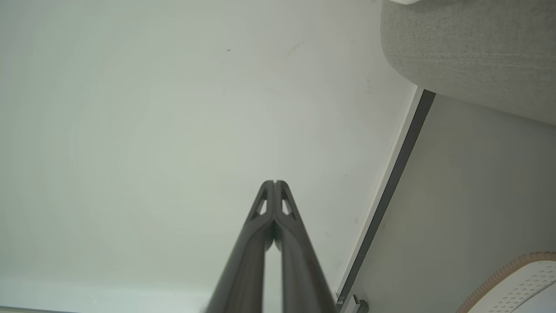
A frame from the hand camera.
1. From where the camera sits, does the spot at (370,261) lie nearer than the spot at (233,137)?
No
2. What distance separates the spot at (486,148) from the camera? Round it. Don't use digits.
Eighteen inches
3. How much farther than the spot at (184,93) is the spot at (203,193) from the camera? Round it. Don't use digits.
Six inches
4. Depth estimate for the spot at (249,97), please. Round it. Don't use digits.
Twenty-three inches
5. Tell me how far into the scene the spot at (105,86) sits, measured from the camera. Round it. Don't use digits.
Twenty-one inches
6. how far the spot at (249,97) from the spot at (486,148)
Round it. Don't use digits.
Twenty-three inches
